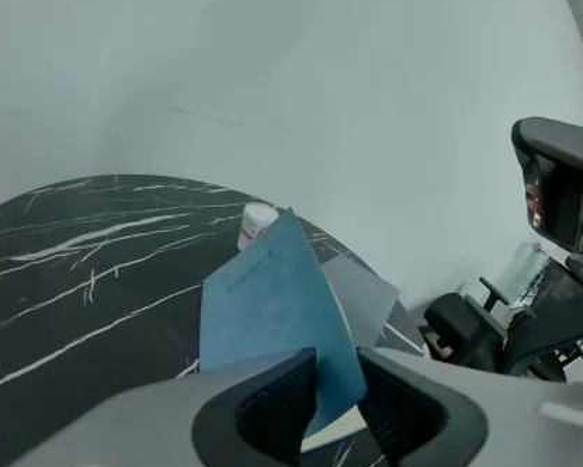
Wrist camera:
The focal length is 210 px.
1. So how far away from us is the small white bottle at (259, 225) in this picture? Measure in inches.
13.5 inches
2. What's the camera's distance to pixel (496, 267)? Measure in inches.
38.1 inches
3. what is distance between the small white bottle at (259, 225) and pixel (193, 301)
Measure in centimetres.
14.8 centimetres
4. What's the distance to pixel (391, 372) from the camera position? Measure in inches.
2.8 inches
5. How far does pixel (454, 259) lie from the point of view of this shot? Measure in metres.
0.859 metres
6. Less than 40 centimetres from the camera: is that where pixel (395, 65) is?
No
